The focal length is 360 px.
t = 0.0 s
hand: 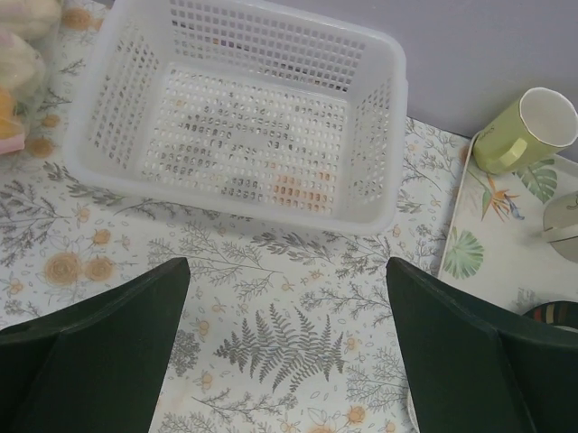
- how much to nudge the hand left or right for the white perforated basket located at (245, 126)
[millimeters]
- 62 millimetres left.
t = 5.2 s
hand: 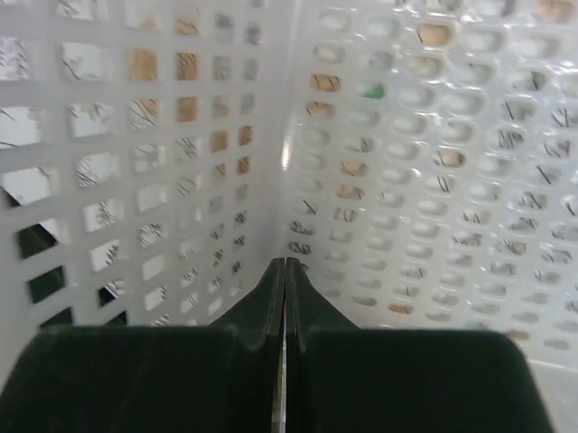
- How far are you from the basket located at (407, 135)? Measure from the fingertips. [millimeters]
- 70 millimetres.
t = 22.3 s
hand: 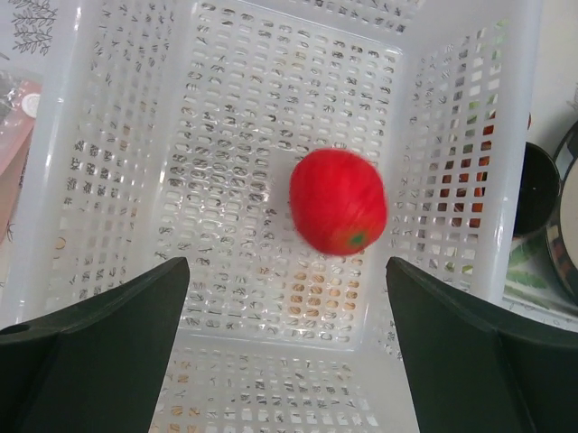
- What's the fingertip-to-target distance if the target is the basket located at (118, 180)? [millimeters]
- 147 millimetres.
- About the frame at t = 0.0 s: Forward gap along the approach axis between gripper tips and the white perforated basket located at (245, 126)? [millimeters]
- 338 millimetres.
